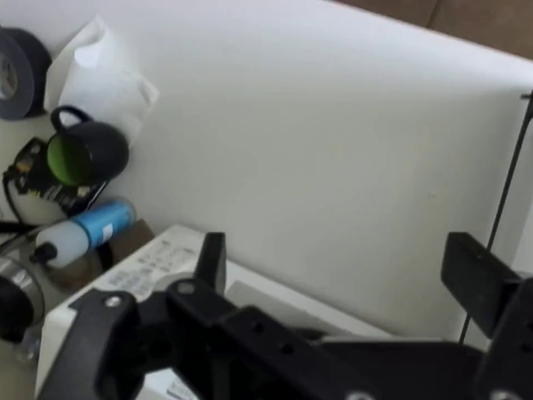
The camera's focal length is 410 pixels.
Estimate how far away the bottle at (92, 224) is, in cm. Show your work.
True size ≈ 18.8 cm
Edges: (33, 261), (128, 202)
Size in pixels = √((128 - 33)² + (261 - 202)²) = 112 px
Depth = focal length × true size / size in pixels = 410 × 18.8 / 112 = 68.8 cm
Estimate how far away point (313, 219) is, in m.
0.654
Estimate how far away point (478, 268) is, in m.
0.134
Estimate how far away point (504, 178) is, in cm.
54.6
